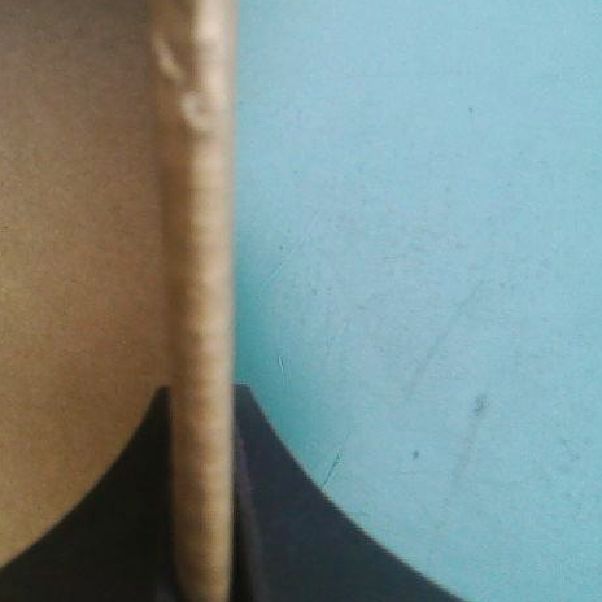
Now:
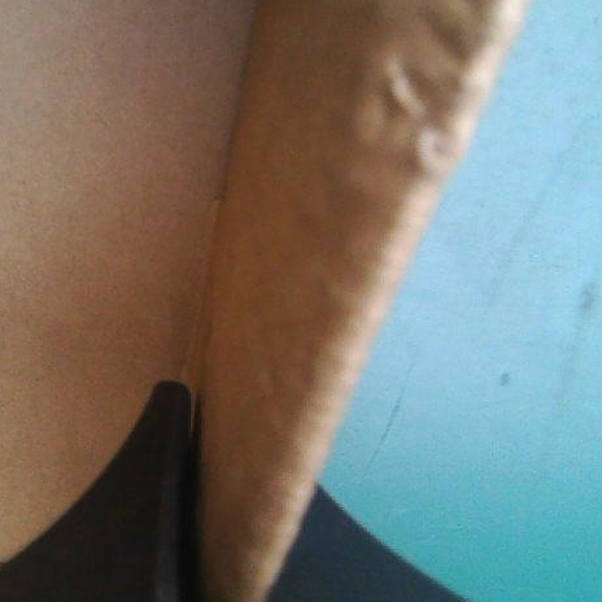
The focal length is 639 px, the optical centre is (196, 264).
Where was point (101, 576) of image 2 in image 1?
on the gripper
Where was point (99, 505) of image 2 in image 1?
on the gripper
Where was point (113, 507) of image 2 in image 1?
on the gripper
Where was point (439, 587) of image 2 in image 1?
on the gripper
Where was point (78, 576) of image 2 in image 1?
on the gripper
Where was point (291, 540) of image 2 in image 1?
on the gripper
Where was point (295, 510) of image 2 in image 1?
on the gripper
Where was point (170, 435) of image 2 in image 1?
on the gripper
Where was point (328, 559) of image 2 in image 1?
on the gripper
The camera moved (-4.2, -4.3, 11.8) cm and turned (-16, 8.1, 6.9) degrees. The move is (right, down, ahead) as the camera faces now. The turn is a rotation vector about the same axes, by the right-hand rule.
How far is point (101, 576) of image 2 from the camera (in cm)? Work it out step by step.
Match in image 1: it moves with the camera, so can't triangulate
Depth by eye ≈ 6.3 cm
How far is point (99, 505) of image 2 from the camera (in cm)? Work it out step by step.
Match in image 1: it moves with the camera, so can't triangulate
Depth by eye ≈ 7.9 cm
